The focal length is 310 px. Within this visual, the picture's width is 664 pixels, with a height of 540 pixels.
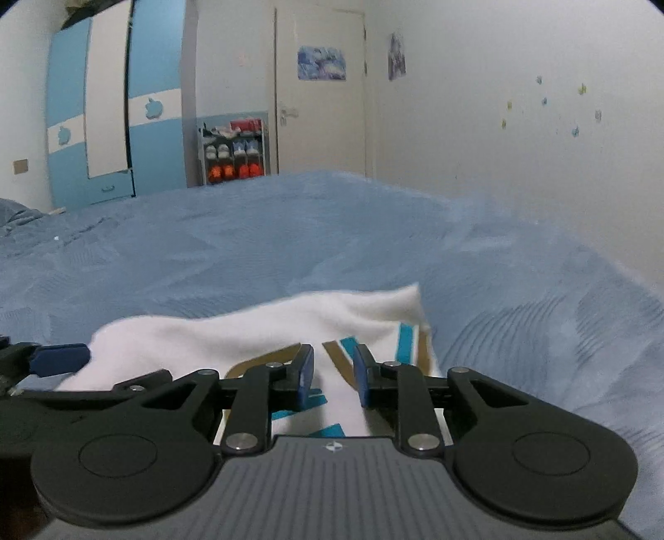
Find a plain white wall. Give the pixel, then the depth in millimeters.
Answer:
(518, 145), 1084 millimeters

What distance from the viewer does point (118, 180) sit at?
5.417 feet

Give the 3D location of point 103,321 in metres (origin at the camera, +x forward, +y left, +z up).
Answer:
(0.227, 0.213, -0.038)

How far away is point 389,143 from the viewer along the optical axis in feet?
7.24

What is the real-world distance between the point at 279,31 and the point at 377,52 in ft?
2.77

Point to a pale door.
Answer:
(324, 104)

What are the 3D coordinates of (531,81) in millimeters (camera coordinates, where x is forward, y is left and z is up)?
(899, -825, 835)

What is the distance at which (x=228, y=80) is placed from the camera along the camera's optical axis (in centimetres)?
201.8

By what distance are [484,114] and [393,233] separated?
132.3cm

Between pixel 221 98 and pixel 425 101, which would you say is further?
pixel 221 98

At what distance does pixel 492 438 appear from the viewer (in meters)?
0.05

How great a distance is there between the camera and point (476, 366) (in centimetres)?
16.5

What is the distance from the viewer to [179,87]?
5.105ft

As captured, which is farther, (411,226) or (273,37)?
(273,37)

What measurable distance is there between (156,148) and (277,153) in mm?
1005

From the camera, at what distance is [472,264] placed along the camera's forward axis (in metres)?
0.28

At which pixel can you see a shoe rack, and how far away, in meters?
(233,151), 2.134 meters

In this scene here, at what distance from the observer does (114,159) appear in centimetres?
158.9

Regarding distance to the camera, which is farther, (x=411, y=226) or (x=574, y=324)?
(x=411, y=226)

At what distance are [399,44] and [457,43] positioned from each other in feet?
2.36
